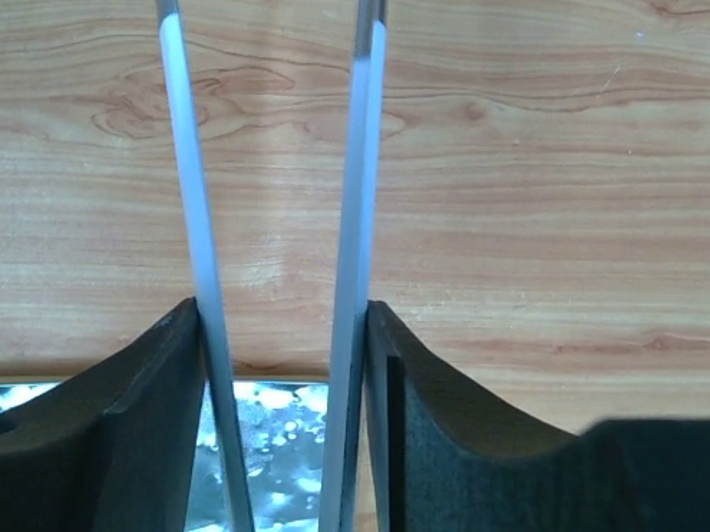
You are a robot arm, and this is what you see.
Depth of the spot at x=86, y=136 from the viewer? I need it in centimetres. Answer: 24.0
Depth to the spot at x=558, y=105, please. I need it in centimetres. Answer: 28.0
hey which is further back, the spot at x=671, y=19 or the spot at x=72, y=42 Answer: spot at x=671, y=19
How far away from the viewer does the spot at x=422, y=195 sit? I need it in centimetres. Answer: 27.8
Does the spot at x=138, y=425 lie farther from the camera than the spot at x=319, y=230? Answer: no
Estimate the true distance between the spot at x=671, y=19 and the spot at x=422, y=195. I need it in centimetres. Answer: 13.6
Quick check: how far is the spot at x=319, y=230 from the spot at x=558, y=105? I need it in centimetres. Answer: 12.1
